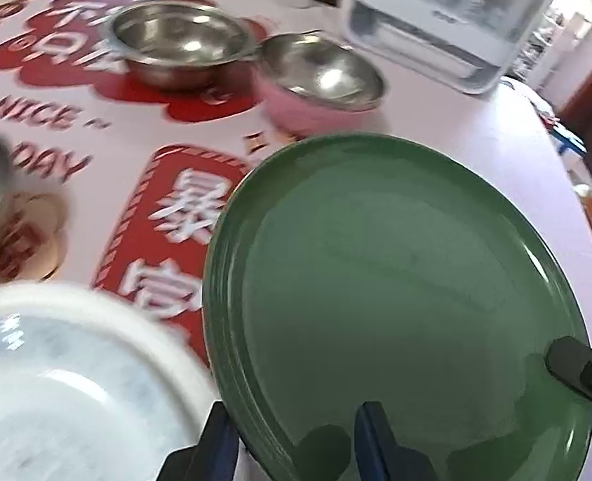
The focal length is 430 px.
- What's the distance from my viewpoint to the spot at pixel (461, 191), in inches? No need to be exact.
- Its depth is about 8 inches.
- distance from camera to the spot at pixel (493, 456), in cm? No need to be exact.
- Estimated at 14 centimetres.
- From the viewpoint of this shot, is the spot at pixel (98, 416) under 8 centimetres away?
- No.
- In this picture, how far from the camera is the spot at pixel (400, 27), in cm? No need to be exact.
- Looks like 54 centimetres.
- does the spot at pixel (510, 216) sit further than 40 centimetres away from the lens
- No.
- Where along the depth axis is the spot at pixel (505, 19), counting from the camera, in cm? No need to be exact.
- About 51 centimetres from the camera.
